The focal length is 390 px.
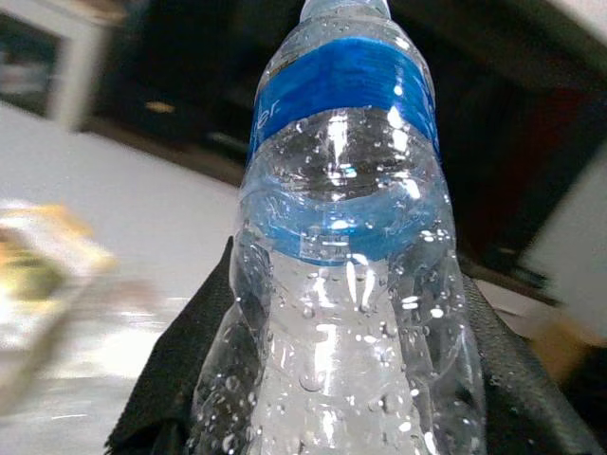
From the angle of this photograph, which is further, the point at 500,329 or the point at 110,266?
the point at 110,266

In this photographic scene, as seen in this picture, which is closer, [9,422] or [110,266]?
[9,422]

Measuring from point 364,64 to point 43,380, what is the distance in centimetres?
27.0

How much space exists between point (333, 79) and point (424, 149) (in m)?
0.02

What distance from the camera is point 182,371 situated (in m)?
0.06

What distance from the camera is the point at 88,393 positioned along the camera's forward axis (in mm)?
242

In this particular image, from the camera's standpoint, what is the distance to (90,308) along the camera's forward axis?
0.29 meters

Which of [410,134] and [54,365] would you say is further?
[54,365]

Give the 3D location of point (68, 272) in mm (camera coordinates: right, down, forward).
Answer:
(-187, 40, 302)

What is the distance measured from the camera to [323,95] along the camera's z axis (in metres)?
0.08

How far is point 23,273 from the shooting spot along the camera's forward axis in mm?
264

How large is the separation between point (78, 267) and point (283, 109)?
30.5 cm

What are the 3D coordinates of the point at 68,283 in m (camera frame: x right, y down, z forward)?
(-0.182, 0.048, 0.294)

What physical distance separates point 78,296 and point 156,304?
5.8cm

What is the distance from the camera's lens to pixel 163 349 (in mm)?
65

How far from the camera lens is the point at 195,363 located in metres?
0.06

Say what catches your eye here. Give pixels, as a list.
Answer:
- clear plastic water bottle (345, 285)

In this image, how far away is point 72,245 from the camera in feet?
1.11
